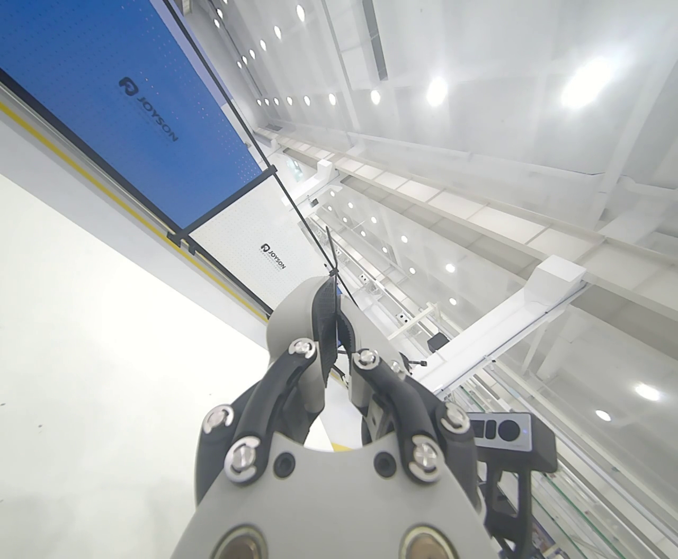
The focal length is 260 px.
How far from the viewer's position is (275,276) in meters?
2.756

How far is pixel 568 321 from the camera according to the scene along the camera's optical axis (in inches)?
124.84

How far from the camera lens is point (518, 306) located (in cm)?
281.7

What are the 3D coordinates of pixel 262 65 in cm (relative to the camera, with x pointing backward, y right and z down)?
(-601.2, -183.1, -586.3)

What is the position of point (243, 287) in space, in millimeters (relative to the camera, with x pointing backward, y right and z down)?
(-2676, -998, -78)

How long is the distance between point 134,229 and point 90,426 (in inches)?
78.27

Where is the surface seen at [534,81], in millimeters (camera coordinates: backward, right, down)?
(-2260, 1992, -2128)

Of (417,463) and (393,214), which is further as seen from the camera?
(393,214)

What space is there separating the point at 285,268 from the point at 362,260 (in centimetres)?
392.5

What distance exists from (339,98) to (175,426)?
6.016 metres

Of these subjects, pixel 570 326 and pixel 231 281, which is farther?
pixel 570 326

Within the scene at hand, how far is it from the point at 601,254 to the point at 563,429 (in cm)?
345.3

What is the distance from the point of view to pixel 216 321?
0.540 m

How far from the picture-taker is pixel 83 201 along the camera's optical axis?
138.8 cm

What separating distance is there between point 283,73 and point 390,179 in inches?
151.69

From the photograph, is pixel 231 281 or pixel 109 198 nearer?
pixel 109 198

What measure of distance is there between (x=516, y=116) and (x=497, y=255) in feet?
5.697

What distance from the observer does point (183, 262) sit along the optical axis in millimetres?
2058

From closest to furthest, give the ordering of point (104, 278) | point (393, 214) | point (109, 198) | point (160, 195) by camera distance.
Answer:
point (104, 278)
point (109, 198)
point (160, 195)
point (393, 214)

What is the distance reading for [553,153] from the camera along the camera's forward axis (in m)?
2.552

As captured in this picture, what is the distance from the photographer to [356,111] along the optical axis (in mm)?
4642

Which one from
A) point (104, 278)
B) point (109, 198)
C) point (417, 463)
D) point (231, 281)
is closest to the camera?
point (417, 463)

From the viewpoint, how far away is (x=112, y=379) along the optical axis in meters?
0.260
